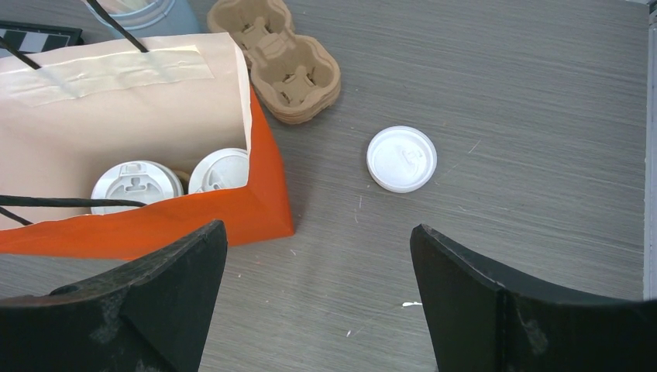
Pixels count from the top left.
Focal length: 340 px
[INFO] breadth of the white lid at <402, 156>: 9 centimeters.
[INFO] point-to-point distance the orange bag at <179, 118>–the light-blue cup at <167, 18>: 16 centimeters.
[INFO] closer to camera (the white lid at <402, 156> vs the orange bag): The orange bag.
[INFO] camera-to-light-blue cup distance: 40 centimeters.
